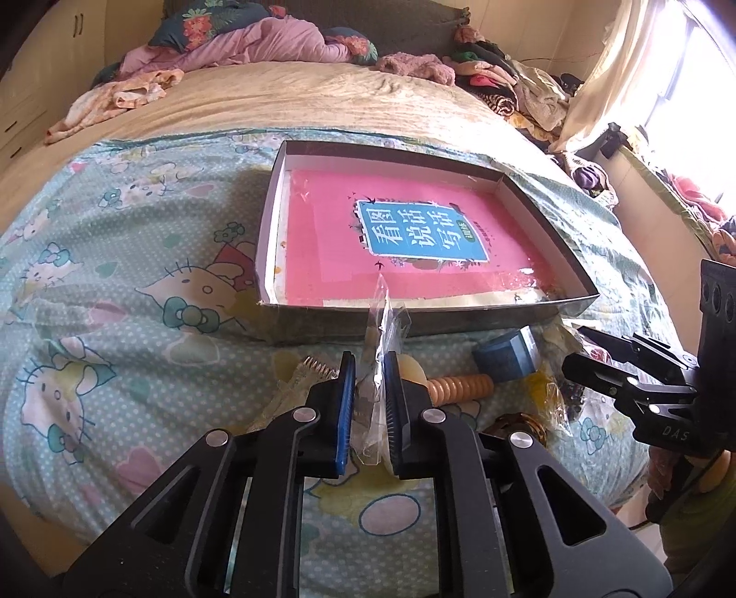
the surface at (327, 178) distance to camera ... 29.2 centimeters.
the surface at (437, 209) distance to camera ... 29.2 centimeters.
the surface at (293, 496) distance to camera ... 4.5 centimeters.
the surface at (251, 265) distance to camera ... 20.4 centimeters.
the surface at (435, 186) distance to camera ... 33.3 centimeters.
the surface at (354, 217) distance to camera ... 25.6 centimeters.
camera-to-surface at (163, 212) distance ... 20.9 centimeters.
distance between the surface at (327, 178) and the surface at (163, 212) ... 17.7 centimeters.
